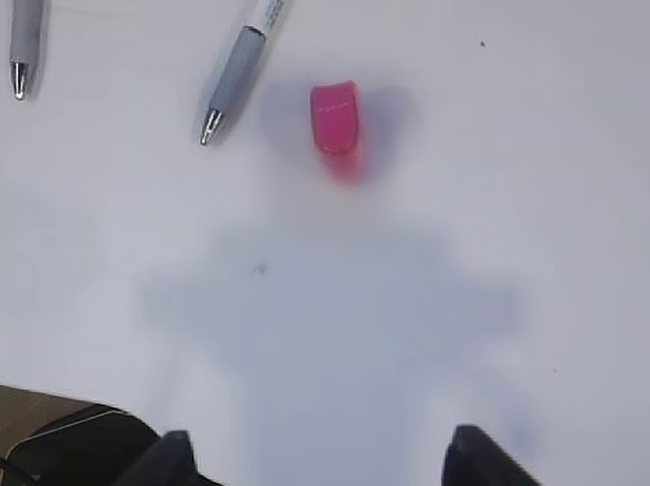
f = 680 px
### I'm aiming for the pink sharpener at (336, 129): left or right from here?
Right

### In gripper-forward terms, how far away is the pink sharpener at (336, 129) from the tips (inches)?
Around 6.9in

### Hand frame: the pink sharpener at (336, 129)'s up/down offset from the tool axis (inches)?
Up 1.0in

